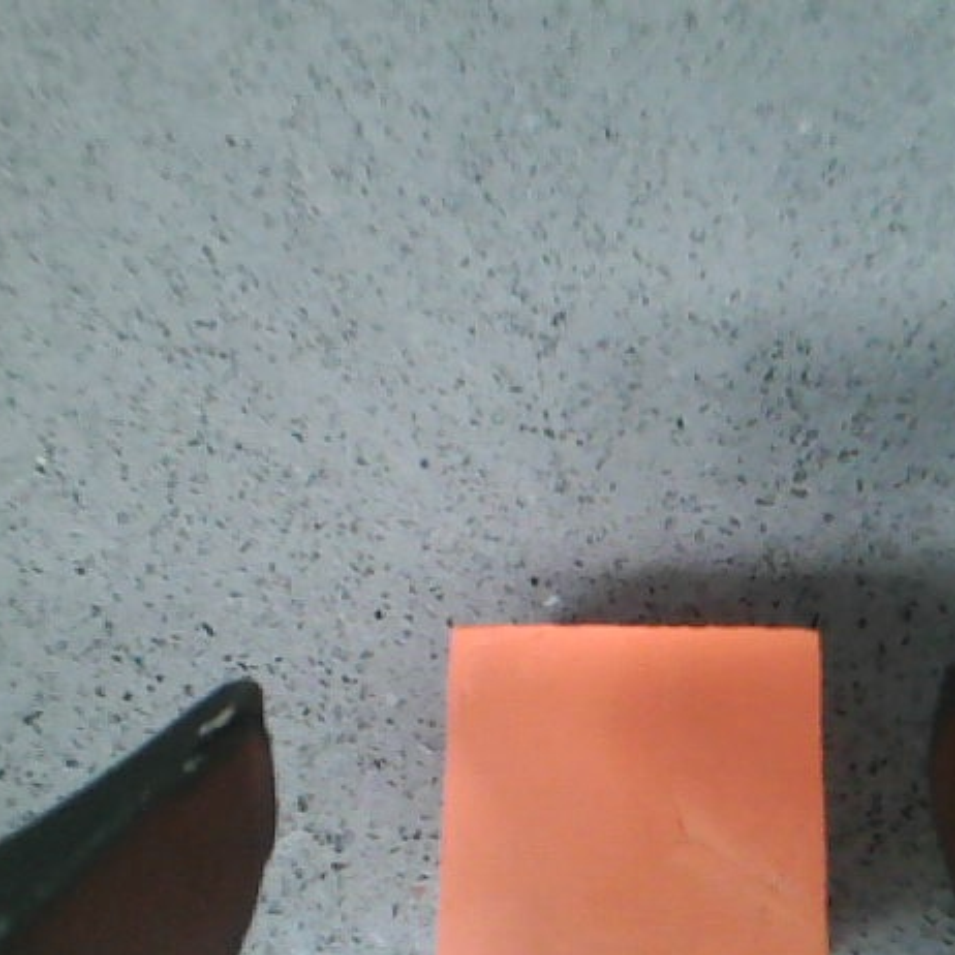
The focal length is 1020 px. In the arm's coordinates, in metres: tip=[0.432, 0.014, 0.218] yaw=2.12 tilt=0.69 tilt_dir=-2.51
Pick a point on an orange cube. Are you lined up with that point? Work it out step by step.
Orange cube: pixel (635, 809)
Spot straight below the gripper: (642, 769)
Error right in the image ≈ -0.001 m
Error up in the image ≈ -0.005 m
Image right, in the arm's axes = (cos(yaw), sin(yaw)) = (cos(2.12), sin(2.12)) = (-0.522, 0.853)
Image up, in the arm's axes = (-sin(yaw), cos(yaw)) = (-0.853, -0.522)
Move = error right · image right + error up · image up = -0.001 · (-0.522, 0.853) + (-0.005) · (-0.853, -0.522) = (0.005, 0.002) m
Goal = tip + move = (0.432, 0.014) + (0.005, 0.002) = (0.437, 0.016) m
Distance to move = √(0.005² + 0.002²) = 0.005 m
Lined up (within 0.02 m)? 0.005 < 0.02, so yes
